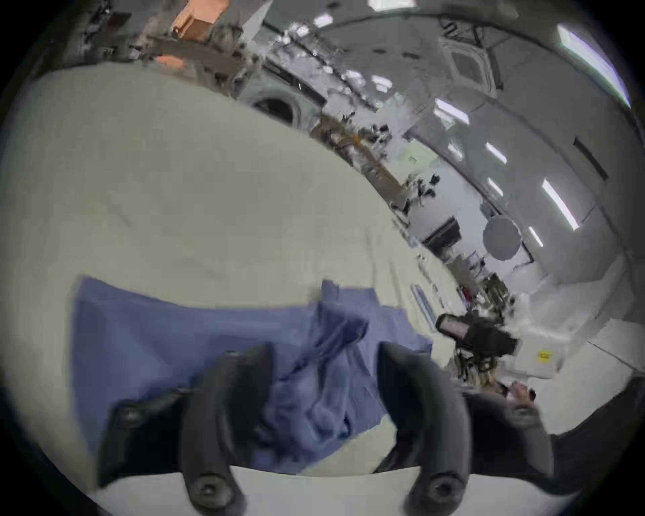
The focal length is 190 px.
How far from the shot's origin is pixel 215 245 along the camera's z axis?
0.567 ft

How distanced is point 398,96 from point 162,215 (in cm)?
781.8

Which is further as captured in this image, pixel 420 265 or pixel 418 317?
pixel 420 265

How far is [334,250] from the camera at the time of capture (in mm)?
335

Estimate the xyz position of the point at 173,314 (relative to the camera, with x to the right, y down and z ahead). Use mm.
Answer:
(-105, 39, 104)

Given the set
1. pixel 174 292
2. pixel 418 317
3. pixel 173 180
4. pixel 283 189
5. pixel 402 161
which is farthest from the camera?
pixel 402 161

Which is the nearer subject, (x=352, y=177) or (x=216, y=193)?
(x=216, y=193)

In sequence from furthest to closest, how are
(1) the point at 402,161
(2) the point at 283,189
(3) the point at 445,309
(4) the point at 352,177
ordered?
(1) the point at 402,161 → (4) the point at 352,177 → (3) the point at 445,309 → (2) the point at 283,189

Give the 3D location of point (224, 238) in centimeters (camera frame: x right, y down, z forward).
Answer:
(-10.4, -2.1, 18.5)

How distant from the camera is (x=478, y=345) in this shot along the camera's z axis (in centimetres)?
18.6

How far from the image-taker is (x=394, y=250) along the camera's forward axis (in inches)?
23.60

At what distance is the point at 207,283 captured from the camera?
0.145 meters

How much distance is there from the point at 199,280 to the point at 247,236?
86 mm

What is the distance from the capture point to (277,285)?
0.662ft

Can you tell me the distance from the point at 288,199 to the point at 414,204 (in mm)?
4319

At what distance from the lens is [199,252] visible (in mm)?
155

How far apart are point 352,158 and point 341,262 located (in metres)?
4.578

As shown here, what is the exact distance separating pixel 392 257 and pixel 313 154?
0.520m

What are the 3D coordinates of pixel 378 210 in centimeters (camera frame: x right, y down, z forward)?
(25.0, -22.0, 82.6)

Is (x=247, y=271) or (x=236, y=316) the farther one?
(x=247, y=271)

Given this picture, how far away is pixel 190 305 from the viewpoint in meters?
0.123

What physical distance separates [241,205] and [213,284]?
0.421ft

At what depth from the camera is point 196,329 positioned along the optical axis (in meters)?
0.110
